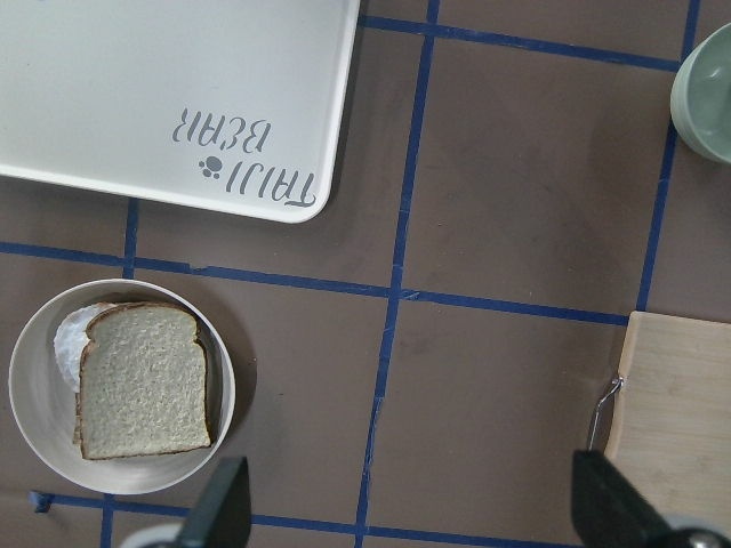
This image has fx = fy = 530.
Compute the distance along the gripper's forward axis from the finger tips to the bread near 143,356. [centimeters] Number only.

29.8

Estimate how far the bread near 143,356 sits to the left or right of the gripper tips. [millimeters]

209 left

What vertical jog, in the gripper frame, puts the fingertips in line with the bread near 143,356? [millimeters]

41 down

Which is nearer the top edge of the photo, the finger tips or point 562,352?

point 562,352

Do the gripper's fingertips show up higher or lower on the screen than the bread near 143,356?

lower

